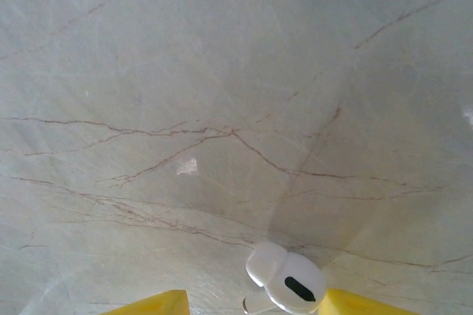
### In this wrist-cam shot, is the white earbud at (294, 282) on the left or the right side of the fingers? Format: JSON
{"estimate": "right"}

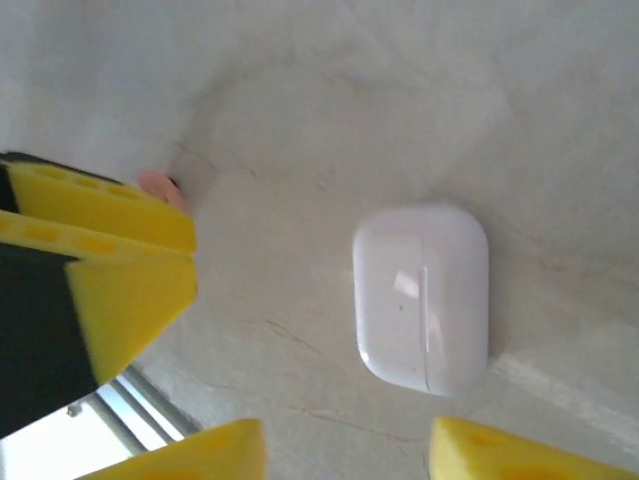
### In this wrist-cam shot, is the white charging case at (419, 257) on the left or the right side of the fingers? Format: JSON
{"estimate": "right"}

